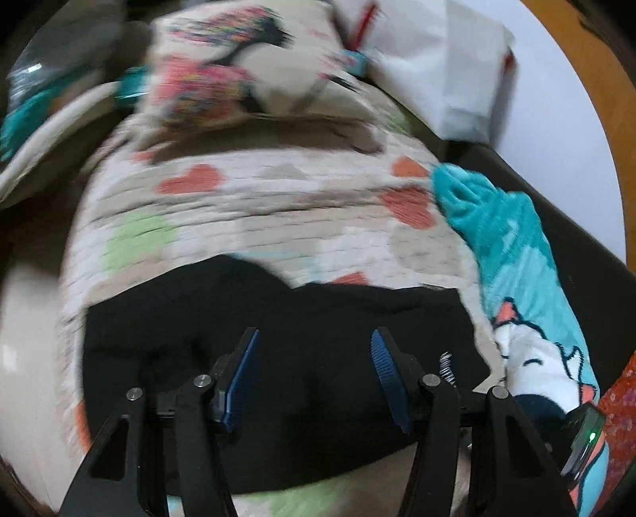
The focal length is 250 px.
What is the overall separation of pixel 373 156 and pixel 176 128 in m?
0.323

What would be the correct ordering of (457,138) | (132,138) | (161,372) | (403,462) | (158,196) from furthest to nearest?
(457,138) → (132,138) → (158,196) → (403,462) → (161,372)

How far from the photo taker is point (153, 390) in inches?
5.64

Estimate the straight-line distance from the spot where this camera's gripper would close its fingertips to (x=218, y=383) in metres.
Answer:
0.068

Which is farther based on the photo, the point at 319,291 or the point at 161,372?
the point at 319,291

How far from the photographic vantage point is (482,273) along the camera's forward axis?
31.6cm

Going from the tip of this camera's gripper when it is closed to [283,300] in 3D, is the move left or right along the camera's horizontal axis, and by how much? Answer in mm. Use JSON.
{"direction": "left", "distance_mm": 29}

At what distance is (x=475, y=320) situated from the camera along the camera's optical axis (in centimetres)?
28.2

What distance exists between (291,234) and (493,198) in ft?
1.063

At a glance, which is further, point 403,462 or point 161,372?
point 403,462

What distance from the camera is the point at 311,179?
13.02 inches

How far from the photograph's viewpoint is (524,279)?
0.254 m

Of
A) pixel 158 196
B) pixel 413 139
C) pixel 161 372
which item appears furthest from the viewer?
pixel 413 139

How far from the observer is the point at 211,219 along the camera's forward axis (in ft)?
0.865

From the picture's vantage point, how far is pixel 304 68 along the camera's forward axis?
26.6 cm

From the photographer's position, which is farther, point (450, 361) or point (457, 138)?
point (457, 138)

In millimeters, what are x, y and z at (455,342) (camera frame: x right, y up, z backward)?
(147, -80, -222)

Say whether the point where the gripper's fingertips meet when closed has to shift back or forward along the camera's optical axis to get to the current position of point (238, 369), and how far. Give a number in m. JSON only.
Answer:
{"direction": "back", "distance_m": 0.049}

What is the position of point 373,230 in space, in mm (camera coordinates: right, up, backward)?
(73, 49, -313)

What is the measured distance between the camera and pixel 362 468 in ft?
0.550

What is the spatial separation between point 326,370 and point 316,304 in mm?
60

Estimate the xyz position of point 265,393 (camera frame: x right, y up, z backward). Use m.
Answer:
(-0.041, -0.099, -0.172)

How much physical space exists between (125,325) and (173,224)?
0.131 meters

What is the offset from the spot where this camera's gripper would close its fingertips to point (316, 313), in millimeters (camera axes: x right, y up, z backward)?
(0, -6, -82)

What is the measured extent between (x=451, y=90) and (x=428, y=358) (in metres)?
0.476

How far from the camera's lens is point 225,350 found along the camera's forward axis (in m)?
0.183

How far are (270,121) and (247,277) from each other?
1.001ft
